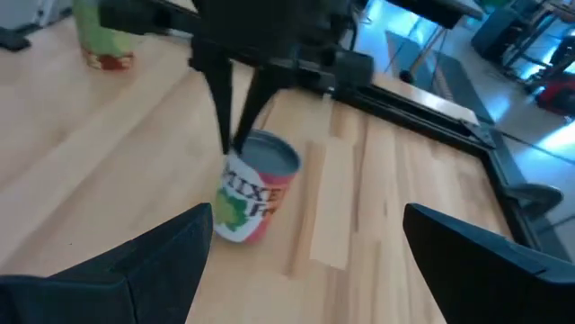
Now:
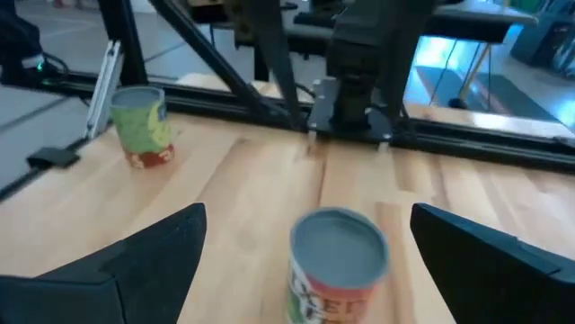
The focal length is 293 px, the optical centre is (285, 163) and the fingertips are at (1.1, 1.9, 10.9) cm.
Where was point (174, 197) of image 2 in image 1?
[132, 103]
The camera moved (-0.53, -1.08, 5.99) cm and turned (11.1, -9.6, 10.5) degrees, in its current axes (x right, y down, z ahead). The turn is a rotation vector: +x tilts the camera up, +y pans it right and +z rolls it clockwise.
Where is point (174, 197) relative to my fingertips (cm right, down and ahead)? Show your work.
In image 1: (132, 103)
Lens distortion: small, but there's too little parallax to triangulate reliably
Depth: about 33.1 cm
Right of the camera = (x - centre x) * depth / focal length = (174 - 285) * 33.1 / 293 = -12.5 cm
Down from the camera = (y - centre y) * depth / focal length = (197 - 163) * 33.1 / 293 = 3.8 cm
Offset = (right, down, depth) - fingertips = (-12.5, 3.8, 33.1) - (1.1, 1.9, 10.9) = (-13.6, 1.9, 22.2) cm
Would closing now pinch that exact spot? no
